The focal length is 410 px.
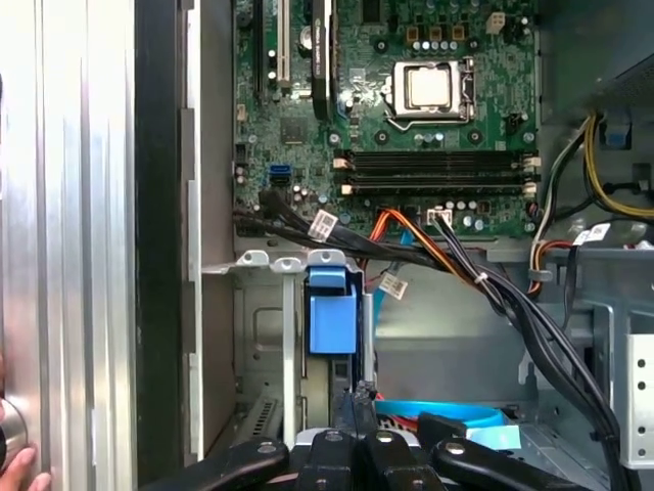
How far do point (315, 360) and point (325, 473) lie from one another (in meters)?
0.099

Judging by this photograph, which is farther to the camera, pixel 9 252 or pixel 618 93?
pixel 9 252

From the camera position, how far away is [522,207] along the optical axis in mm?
327

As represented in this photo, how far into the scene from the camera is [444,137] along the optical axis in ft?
1.073

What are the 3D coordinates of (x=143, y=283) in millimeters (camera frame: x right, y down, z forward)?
(-78, 14, 172)

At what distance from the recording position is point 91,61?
0.349 m

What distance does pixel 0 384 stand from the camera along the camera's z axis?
0.343 metres

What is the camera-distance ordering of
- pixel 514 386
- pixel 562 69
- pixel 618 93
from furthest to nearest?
pixel 514 386
pixel 562 69
pixel 618 93

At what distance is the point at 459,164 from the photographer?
1.050 feet

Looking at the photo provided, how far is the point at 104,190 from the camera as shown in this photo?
350mm

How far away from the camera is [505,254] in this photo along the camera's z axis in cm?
33.2

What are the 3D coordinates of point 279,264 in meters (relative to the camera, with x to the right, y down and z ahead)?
(-0.022, 0.007, 0.186)

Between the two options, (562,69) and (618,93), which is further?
(562,69)

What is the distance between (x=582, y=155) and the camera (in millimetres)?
331

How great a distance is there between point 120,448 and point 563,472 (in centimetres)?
34.3

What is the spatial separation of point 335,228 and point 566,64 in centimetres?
21.7

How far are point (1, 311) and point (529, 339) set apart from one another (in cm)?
42.3

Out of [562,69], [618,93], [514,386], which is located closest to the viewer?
[618,93]

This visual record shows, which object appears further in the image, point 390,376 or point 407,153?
point 390,376

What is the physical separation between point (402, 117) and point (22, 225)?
340 millimetres

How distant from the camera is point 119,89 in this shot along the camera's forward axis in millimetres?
349

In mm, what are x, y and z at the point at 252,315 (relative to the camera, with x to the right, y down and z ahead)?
(-63, 55, 343)
